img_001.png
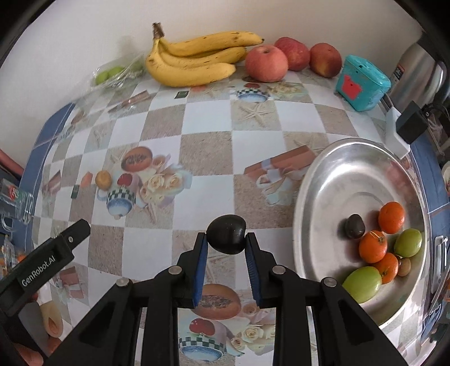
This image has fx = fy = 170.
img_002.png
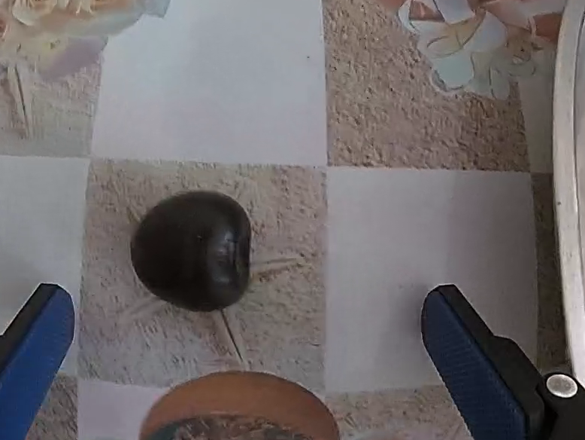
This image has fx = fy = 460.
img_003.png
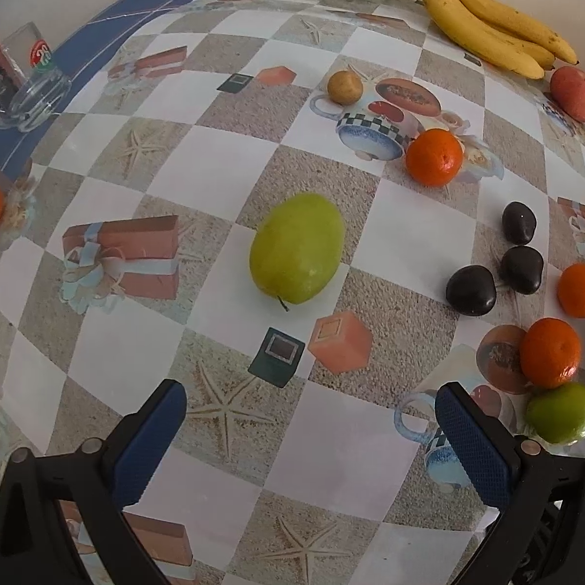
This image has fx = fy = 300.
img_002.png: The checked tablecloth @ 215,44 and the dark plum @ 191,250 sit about 6.5 centimeters from each other.
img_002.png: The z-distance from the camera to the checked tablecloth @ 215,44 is 13.5 centimeters.
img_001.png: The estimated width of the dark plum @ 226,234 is 2.5 centimeters.
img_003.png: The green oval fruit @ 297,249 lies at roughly 12.0 centimeters from the camera.
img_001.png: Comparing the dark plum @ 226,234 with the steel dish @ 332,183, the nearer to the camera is the dark plum.
